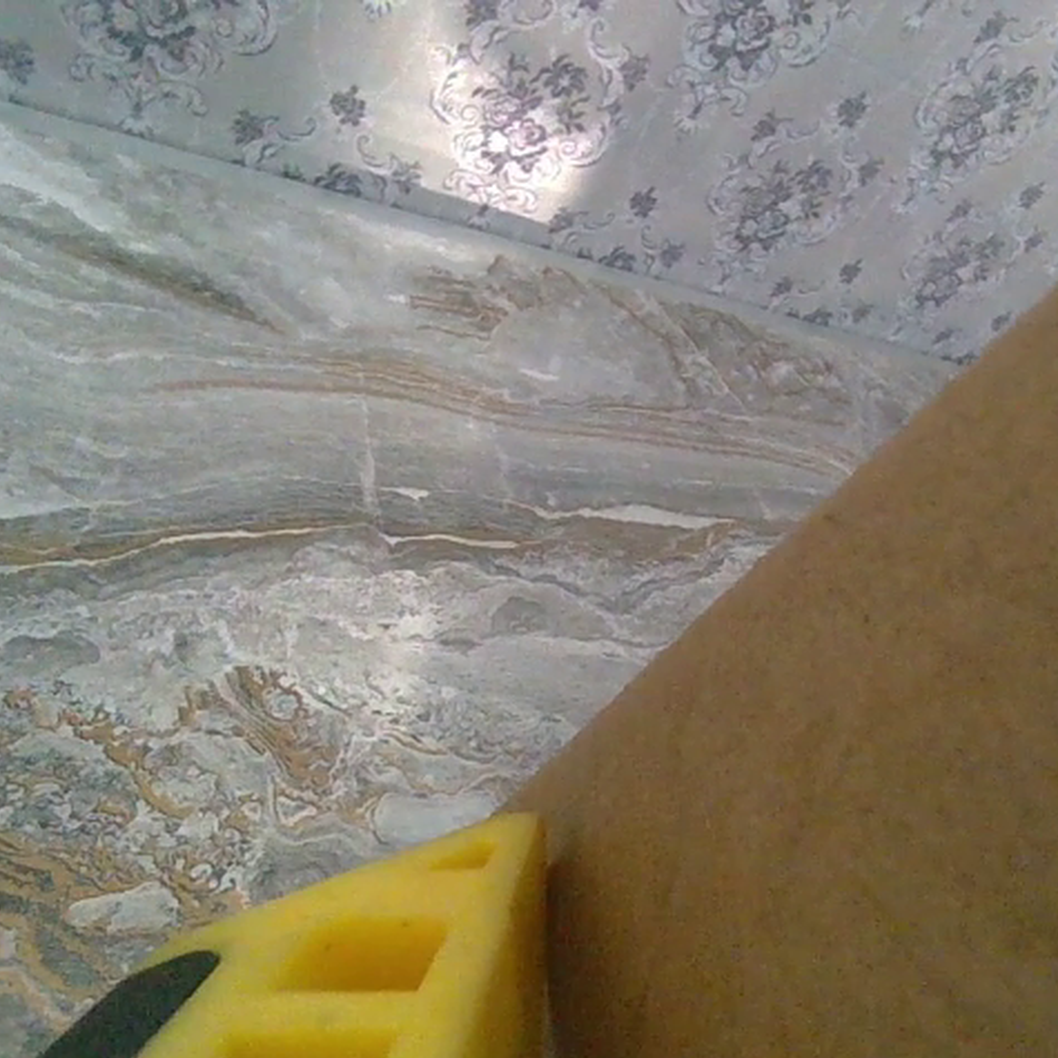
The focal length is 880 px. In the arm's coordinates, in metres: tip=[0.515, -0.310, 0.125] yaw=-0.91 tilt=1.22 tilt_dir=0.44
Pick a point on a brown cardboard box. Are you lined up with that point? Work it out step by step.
Brown cardboard box: at (947, 800)
Where the gripper would land, going straight down: (365, 1033)
Error right in the image ≈ -0.008 m (measured parallel to the ground, though from here the point appears right of the landing spot)
Error up in the image ≈ -0.012 m (measured parallel to the ground, though from here the point appears above the landing spot)
Image right, in the arm's axes = (cos(yaw), sin(yaw)) = (cos(-0.91), sin(-0.91)) = (0.614, -0.790)
Image up, in the arm's axes = (-sin(yaw), cos(yaw)) = (0.790, 0.614)
Move = error right * image right + error up * image up = -0.008 * (0.614, -0.790) + (-0.012) * (0.790, 0.614) = (-0.014, -0.001) m
Goal = tip + move = (0.515, -0.310) + (-0.014, -0.001) = (0.501, -0.311) m
Length of the move = sqrt((-0.014)^2 + (-0.001)^2) = 0.014 m
Lined up (within 0.02 m)? 0.014 < 0.02, so yes
